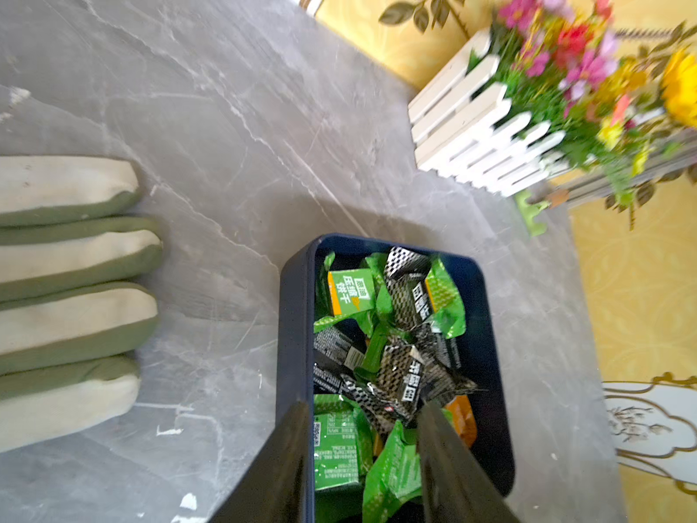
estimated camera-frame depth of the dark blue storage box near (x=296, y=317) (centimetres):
19.6
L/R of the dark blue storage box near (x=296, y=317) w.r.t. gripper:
left
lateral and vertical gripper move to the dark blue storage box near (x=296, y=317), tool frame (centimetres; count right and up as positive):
-4.2, -3.6
